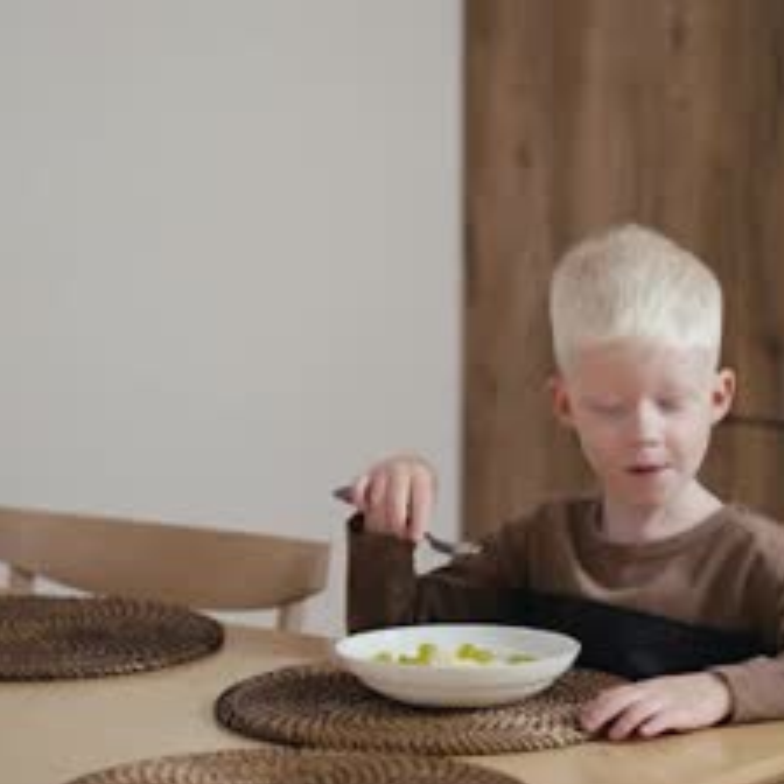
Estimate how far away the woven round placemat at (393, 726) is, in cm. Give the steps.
Edges: (213, 708), (578, 713)
Physical size: about 27.9 cm
Size in the image = sqrt((578 - 213)^2 + (713 - 708)^2) = 365 px
Focal length: about 3120 px
Depth = focal length * physical size / size in the image = 3120 * 27.9 / 365 = 238.5 cm
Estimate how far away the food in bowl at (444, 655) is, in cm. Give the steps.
Edges: (373, 658), (534, 658)
Physical size: about 13.0 cm
Size in the image = 534 - 373 = 161 px
Depth = focal length * physical size / size in the image = 3120 * 13.0 / 161 = 251.9 cm
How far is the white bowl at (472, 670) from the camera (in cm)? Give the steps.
Edges: (334, 654), (579, 654)
Physical size: about 18.8 cm
Size in the image = 579 - 334 = 245 px
Depth = focal length * physical size / size in the image = 3120 * 18.8 / 245 = 239.4 cm
